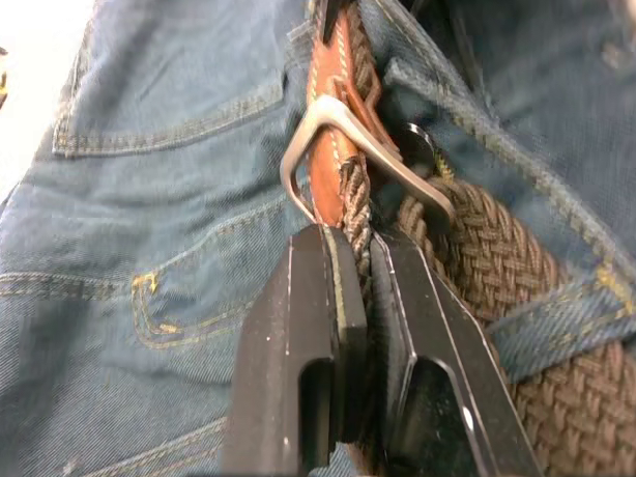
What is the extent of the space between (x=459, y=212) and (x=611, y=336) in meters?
0.04

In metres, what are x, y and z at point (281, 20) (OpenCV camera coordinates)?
(-0.018, -0.106, 0.195)

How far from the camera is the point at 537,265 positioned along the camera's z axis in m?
0.09

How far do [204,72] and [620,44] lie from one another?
0.626 feet

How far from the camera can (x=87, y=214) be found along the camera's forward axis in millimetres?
213

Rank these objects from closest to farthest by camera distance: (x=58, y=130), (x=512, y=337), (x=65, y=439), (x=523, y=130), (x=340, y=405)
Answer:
(x=340, y=405) → (x=512, y=337) → (x=523, y=130) → (x=65, y=439) → (x=58, y=130)

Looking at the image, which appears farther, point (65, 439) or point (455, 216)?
point (65, 439)

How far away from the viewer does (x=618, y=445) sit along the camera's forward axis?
6.8 cm

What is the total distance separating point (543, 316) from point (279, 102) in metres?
0.13

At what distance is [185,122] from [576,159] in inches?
7.19

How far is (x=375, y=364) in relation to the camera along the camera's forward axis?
66 millimetres

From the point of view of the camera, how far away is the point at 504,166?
0.10m

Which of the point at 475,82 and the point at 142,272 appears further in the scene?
the point at 142,272

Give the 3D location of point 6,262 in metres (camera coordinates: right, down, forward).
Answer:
(-0.147, 0.012, 0.190)

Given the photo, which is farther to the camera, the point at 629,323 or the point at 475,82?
the point at 475,82

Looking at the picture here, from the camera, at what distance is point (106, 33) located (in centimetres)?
25.6

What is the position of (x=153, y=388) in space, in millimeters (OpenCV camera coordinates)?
(-67, 60, 164)

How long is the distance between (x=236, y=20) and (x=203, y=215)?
11.9 centimetres

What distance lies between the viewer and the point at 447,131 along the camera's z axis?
0.349ft

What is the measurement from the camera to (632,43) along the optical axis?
102 mm

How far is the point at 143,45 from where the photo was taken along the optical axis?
251 millimetres

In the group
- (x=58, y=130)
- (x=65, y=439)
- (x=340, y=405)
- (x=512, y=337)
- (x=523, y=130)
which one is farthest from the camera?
(x=58, y=130)

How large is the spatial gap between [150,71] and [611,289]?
0.844ft
